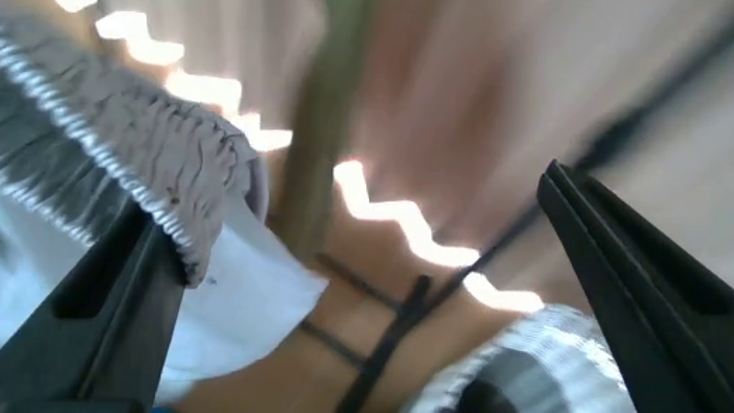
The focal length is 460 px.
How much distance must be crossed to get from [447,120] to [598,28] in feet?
0.883

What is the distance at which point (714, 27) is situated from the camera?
1.536 ft

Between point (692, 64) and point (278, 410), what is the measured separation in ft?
2.822

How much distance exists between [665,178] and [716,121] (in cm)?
11.4

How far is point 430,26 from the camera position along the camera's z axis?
0.613 metres

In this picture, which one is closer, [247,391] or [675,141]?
[675,141]

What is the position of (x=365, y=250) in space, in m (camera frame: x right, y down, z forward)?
(-0.005, 0.100, 1.069)

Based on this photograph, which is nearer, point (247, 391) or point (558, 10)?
point (558, 10)

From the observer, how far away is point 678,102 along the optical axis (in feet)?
1.798

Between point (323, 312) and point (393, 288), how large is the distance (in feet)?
0.543

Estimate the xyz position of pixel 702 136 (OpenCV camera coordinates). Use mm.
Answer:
(404, -85, 570)

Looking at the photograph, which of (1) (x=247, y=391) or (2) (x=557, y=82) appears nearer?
(2) (x=557, y=82)

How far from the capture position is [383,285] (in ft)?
3.424

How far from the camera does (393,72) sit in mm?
713

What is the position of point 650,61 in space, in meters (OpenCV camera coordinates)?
(0.317, -0.163, 0.524)

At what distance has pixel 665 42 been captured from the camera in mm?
501

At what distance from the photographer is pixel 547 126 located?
66.5 cm

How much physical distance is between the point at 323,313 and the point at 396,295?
16.7 centimetres

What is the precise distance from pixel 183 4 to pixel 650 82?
73.6 centimetres

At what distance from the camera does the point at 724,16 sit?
0.457 meters

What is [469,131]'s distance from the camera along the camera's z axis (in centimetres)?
73.9
